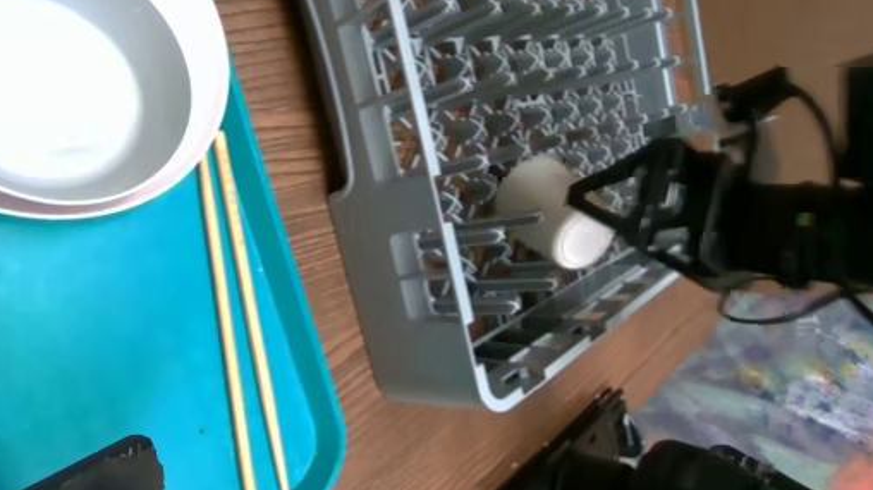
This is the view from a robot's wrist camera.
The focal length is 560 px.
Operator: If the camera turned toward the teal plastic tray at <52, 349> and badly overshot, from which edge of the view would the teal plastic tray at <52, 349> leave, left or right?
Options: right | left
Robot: right
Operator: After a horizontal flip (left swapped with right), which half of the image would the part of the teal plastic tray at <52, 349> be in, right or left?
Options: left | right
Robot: right
